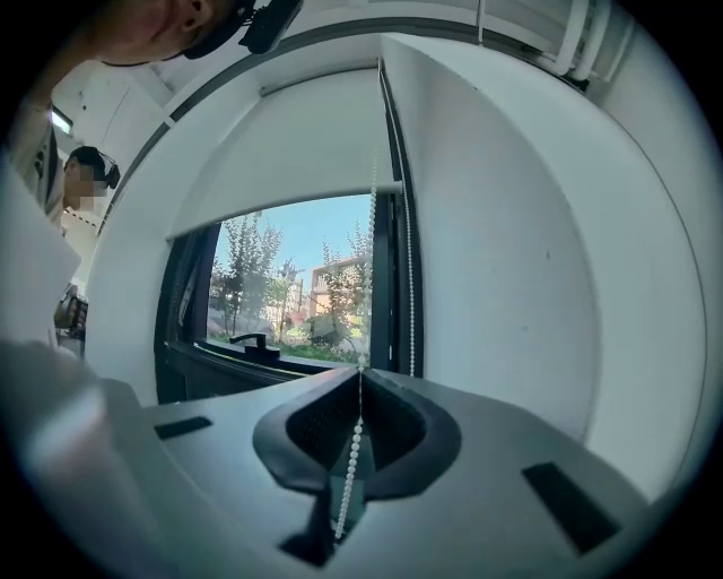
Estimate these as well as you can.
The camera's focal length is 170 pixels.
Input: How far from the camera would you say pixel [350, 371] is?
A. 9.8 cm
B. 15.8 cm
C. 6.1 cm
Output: A.
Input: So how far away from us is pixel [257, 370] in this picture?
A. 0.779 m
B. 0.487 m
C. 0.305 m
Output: C.
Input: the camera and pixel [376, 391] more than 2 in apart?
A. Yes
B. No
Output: A.
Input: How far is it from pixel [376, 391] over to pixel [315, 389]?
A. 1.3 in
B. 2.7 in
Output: A.
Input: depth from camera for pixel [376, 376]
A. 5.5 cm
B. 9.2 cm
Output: B.
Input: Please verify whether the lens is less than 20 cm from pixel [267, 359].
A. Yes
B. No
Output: B.
